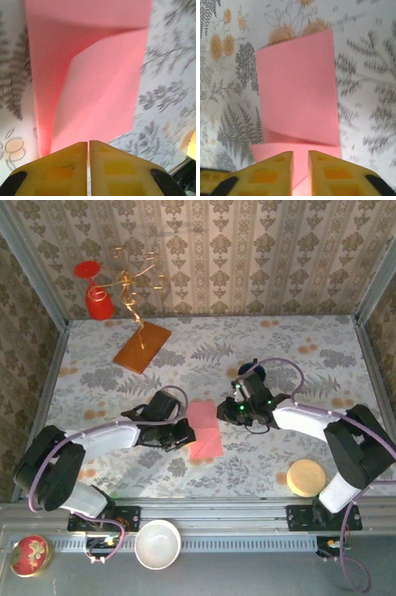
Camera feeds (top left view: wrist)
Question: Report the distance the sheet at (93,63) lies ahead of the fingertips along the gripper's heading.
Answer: 4.6 cm.

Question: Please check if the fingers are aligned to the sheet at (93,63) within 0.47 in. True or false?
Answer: false

